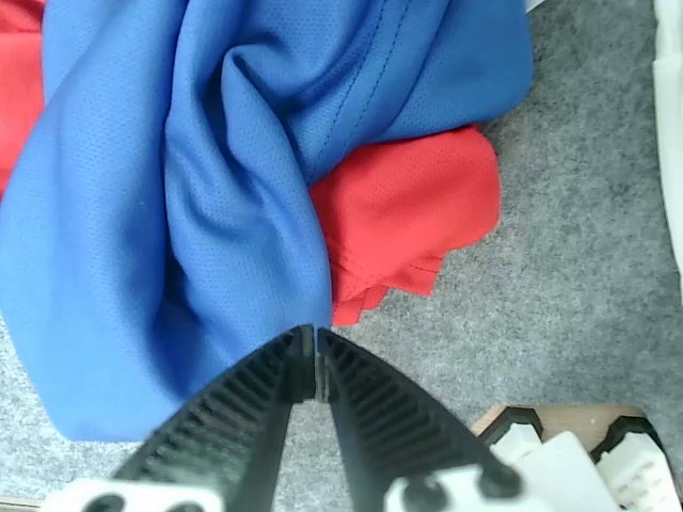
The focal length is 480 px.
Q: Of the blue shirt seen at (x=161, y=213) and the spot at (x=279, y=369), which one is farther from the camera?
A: The blue shirt seen at (x=161, y=213).
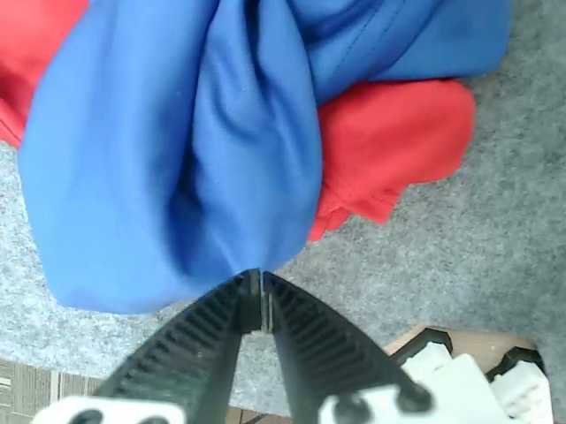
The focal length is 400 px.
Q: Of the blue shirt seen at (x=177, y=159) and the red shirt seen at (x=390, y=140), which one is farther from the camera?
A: The red shirt.
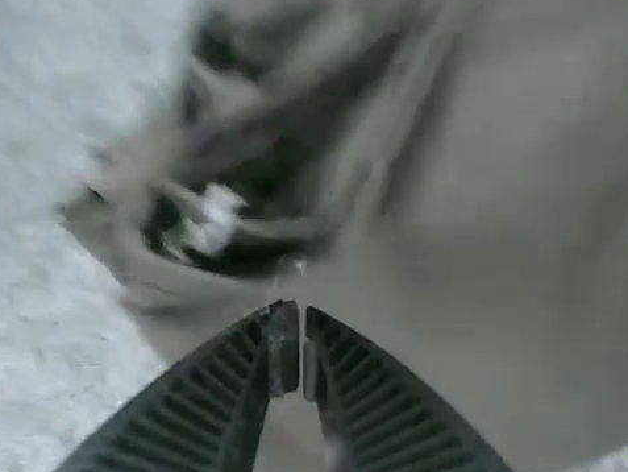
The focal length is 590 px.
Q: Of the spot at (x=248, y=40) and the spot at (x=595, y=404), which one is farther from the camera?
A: The spot at (x=595, y=404).
